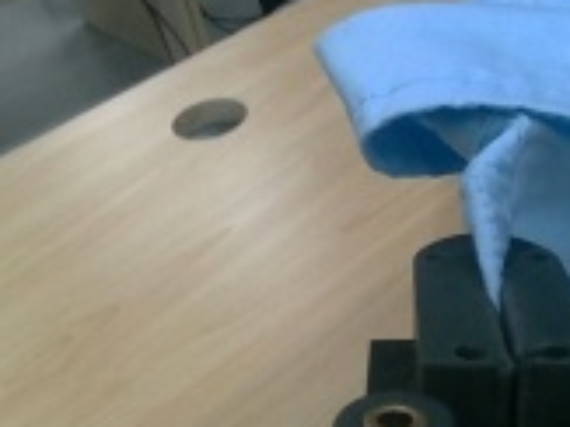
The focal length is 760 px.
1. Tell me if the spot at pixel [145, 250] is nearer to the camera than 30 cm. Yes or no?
no
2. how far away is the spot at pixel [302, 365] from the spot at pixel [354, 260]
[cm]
I get 6.8 cm.
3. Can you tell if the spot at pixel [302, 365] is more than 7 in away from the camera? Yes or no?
yes
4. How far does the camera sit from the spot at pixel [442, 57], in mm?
It's 115 mm away.
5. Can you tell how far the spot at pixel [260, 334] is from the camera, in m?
The camera is 0.351 m from the spot at pixel [260, 334].
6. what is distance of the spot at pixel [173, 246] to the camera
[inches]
16.3 in from the camera.
